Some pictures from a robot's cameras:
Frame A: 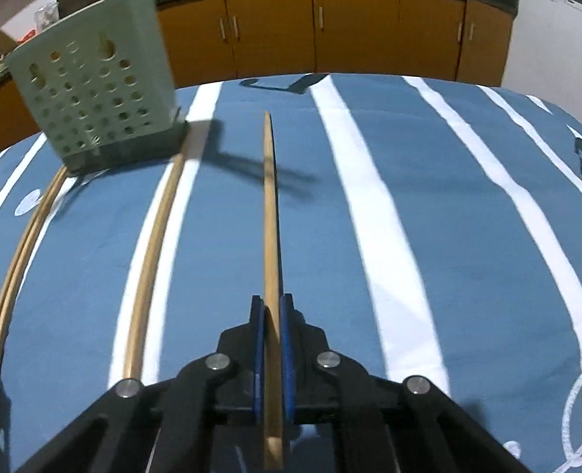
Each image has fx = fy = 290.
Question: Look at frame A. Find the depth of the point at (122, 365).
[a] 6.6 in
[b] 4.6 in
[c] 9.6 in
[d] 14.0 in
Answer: [b]

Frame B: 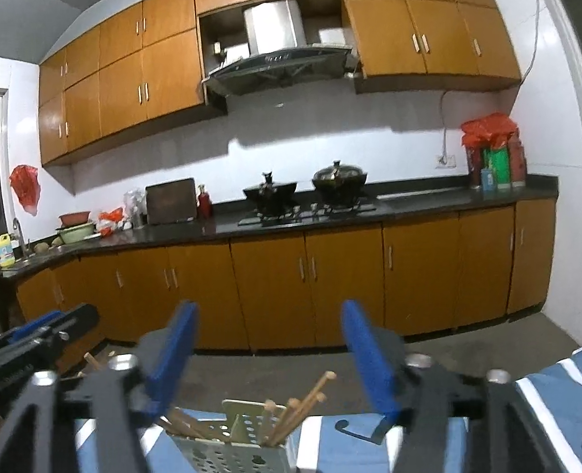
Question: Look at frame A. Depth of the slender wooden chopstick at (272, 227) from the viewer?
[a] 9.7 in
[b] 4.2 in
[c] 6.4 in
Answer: [c]

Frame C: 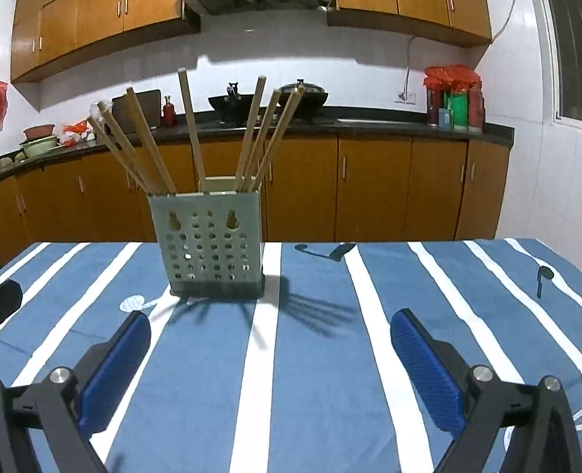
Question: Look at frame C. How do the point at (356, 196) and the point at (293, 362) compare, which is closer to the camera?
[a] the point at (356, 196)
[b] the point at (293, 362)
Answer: [b]

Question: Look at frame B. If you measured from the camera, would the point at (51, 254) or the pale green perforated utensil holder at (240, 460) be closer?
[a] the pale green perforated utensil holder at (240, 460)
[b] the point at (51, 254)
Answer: [a]

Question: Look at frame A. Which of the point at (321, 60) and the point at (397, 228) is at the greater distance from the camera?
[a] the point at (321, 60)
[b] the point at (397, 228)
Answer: [a]

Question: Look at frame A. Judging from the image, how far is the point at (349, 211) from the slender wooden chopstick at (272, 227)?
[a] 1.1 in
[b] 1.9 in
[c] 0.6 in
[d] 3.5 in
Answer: [b]

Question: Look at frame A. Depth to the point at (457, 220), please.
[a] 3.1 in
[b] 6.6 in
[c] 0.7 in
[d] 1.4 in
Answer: [b]

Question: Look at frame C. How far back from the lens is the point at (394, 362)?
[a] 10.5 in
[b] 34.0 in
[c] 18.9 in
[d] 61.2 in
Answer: [a]

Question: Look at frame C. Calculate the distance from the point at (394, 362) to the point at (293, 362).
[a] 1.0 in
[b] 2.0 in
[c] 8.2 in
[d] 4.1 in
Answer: [d]

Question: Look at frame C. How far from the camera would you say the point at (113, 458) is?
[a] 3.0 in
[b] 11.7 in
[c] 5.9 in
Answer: [c]

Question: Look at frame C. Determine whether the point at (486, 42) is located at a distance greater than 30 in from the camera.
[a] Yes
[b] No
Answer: [a]

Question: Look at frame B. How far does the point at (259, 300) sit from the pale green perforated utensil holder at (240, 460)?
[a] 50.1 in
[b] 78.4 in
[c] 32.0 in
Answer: [a]

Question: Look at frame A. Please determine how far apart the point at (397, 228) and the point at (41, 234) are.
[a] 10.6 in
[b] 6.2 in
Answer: [a]

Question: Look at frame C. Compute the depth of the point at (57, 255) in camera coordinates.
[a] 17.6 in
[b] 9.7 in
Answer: [a]

